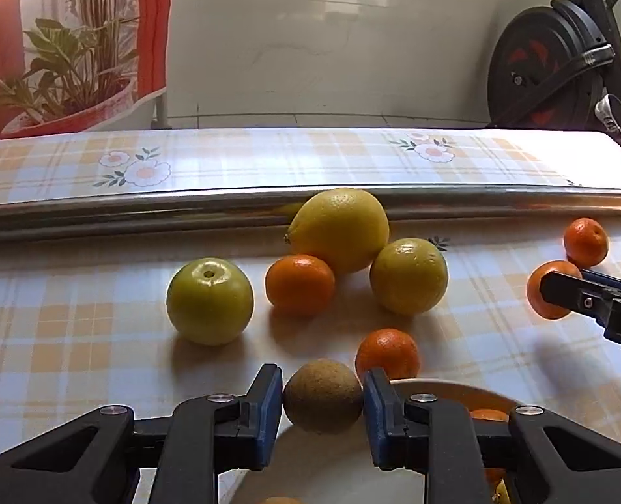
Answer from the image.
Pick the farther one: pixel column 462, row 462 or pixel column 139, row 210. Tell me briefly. pixel column 139, row 210
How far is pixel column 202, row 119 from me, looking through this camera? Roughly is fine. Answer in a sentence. I'd estimate 1424 mm.
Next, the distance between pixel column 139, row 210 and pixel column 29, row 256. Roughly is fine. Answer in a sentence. It's about 84 mm.
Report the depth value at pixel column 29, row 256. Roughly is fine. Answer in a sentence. The depth is 292 mm.
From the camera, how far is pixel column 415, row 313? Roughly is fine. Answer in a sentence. The camera is 289 mm from pixel column 415, row 313.
